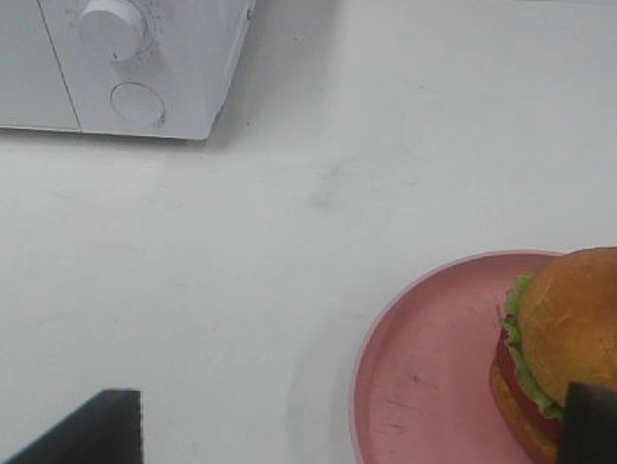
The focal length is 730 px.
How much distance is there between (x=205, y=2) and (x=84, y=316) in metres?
0.219

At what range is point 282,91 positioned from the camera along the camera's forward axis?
0.598m

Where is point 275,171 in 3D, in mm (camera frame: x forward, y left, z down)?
(532, 24, -43)

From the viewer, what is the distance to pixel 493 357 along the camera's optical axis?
408mm

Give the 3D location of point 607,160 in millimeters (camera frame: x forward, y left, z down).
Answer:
(531, -221, -53)

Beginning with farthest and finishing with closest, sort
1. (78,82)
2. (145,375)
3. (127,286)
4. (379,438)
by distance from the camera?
(78,82) → (127,286) → (145,375) → (379,438)

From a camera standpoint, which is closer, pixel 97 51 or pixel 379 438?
pixel 379 438

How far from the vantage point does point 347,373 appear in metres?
0.411

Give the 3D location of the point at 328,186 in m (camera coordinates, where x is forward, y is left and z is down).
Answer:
(0.520, -0.014, -0.032)

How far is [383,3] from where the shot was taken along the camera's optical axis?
27.17 inches

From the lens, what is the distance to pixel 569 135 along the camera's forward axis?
553mm

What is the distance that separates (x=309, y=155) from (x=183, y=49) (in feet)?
0.395

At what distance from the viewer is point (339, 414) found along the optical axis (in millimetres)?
393

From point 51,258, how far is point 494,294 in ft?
0.920

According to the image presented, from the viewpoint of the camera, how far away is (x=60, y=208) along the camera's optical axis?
0.511m

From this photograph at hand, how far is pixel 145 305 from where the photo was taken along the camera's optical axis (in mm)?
451

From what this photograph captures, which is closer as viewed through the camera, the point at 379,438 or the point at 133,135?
the point at 379,438

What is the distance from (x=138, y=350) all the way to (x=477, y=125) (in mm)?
307

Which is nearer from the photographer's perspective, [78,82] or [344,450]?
[344,450]

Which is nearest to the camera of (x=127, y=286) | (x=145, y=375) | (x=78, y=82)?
(x=145, y=375)

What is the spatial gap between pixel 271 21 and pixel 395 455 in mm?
438

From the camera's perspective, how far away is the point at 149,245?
485 mm

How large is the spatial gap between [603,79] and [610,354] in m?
0.363
